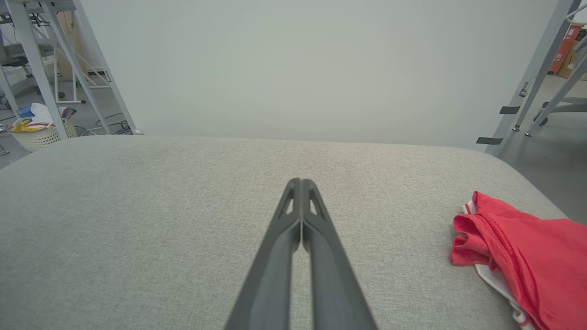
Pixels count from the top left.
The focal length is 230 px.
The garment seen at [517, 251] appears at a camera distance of 21 cm.
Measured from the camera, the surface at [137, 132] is 85 cm away.
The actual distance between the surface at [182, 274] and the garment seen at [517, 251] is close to 34 cm.
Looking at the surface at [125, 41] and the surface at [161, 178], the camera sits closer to the surface at [161, 178].
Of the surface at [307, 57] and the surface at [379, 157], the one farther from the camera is the surface at [307, 57].
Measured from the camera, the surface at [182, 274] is 24 cm away.
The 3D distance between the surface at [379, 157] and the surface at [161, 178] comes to 39 cm.
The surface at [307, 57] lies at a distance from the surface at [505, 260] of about 55 cm.
